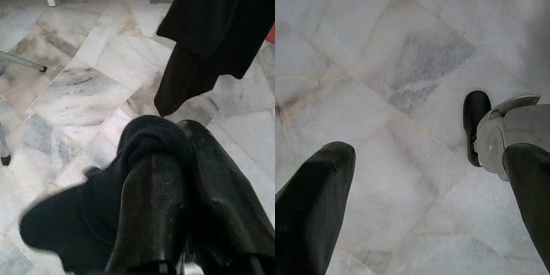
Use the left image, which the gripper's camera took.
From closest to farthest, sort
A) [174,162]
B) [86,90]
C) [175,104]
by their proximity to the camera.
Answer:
1. [174,162]
2. [175,104]
3. [86,90]

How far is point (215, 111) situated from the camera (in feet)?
2.912

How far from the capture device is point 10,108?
2.966 ft

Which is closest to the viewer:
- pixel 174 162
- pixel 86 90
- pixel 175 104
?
pixel 174 162

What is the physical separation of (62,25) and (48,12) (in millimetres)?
152

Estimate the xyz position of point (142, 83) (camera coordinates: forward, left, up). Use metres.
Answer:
(0.956, -0.023, 0.223)

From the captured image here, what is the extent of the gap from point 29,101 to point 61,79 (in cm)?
15.9

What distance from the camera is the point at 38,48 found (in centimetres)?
107.5

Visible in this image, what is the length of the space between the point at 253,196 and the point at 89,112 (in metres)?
0.855

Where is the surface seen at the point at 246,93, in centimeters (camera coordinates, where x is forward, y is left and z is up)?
(92.9, -43.6, 17.5)

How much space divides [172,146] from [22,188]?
0.794 metres

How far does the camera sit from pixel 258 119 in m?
0.871

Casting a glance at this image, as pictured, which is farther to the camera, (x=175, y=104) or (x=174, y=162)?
(x=175, y=104)

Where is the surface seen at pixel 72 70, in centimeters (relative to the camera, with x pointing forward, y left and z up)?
(100.1, 28.1, 29.1)

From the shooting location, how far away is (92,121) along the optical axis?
86.8cm

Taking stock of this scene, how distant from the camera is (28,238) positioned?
0.645ft

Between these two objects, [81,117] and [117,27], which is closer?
[81,117]

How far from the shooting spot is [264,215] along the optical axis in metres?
0.071

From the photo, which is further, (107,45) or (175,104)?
(107,45)

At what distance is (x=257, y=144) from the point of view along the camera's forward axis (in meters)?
0.821

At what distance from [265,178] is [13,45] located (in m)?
1.203

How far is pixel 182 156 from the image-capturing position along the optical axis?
0.068 meters

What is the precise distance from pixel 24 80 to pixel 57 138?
339mm
